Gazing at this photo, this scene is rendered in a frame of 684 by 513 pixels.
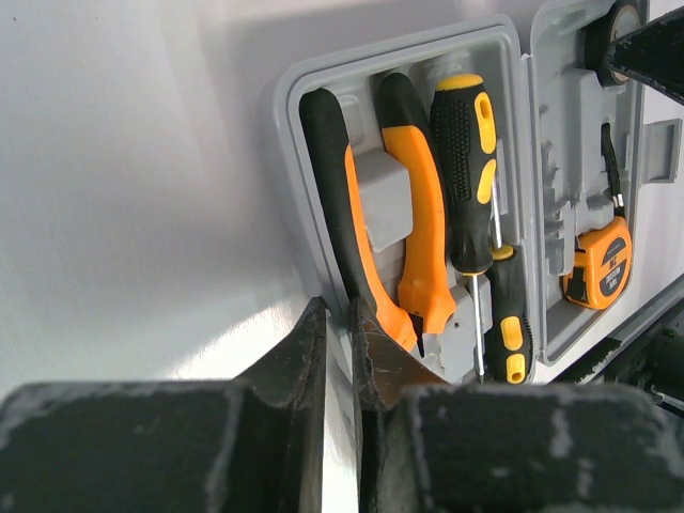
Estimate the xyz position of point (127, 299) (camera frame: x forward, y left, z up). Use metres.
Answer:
(0.126, 0.066, -0.013)

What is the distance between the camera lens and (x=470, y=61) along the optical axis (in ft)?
0.549

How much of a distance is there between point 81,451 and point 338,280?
11.1cm

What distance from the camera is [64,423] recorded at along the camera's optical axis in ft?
0.105

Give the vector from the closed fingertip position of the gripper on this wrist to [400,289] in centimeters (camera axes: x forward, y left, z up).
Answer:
(2.8, -2.6, 0.5)

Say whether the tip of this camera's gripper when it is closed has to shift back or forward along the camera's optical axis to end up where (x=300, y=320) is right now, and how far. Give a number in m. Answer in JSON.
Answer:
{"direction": "back", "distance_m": 0.028}

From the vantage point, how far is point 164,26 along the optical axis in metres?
0.116

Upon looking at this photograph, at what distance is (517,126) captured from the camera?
0.185 m

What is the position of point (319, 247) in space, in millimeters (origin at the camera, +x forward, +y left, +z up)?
(134, 8, 3)

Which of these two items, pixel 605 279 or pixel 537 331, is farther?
pixel 605 279

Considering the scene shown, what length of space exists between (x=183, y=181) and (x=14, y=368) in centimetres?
6.9

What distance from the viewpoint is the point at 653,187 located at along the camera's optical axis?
0.359 metres

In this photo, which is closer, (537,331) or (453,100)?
(453,100)

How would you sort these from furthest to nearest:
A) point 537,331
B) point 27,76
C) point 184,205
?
point 537,331 > point 184,205 > point 27,76

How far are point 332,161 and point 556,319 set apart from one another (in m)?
0.210

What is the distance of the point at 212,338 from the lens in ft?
0.474

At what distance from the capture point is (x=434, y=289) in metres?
0.172

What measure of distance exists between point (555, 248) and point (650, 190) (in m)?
0.183

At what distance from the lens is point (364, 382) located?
0.079 m

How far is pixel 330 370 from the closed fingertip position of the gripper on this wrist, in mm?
37

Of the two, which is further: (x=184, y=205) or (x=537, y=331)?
(x=537, y=331)

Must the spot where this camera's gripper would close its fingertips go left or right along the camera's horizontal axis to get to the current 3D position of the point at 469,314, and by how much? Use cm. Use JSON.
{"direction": "right", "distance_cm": 6.2}

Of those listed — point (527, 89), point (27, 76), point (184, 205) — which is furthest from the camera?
point (527, 89)

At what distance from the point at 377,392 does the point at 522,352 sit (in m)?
0.179

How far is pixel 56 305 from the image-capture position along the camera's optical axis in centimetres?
11.5

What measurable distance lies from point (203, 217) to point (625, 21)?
0.244 m

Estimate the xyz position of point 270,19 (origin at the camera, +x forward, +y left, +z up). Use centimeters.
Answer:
(13.3, 2.4, 7.7)
